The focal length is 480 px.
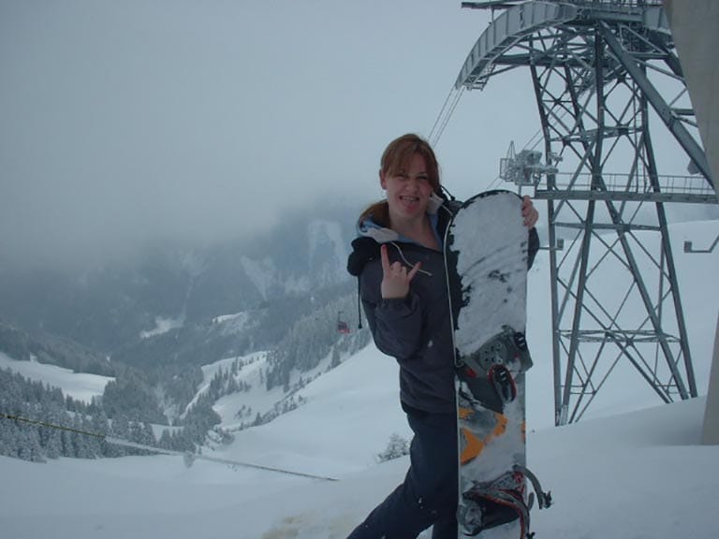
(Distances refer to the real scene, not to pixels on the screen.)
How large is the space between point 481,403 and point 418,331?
0.45 metres

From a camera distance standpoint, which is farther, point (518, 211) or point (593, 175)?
point (593, 175)

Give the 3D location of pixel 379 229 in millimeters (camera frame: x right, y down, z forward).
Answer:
(78, -154, 1861)

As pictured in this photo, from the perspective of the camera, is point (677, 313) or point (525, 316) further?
point (677, 313)

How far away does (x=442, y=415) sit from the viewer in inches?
76.8

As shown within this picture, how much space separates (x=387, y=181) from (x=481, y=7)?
8.08 m

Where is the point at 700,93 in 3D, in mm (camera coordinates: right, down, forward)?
(2449, -1266, 3455)

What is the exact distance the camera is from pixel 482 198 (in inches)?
79.8

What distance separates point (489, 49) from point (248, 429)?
202 feet

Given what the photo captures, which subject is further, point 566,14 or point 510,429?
point 566,14

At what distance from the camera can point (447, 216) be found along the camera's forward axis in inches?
79.5

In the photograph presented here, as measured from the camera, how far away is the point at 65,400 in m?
54.3

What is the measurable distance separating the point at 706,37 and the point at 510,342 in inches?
115

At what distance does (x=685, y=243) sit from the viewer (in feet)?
26.9

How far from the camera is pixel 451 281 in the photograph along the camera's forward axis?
6.20ft

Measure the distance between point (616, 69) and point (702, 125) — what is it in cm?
557

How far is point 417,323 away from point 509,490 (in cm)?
85

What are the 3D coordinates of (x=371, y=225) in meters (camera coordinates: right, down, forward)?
(0.05, -0.18, 1.92)

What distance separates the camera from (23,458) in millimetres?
23484

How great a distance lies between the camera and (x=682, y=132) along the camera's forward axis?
630 cm

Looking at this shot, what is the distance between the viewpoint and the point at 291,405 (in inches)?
2832
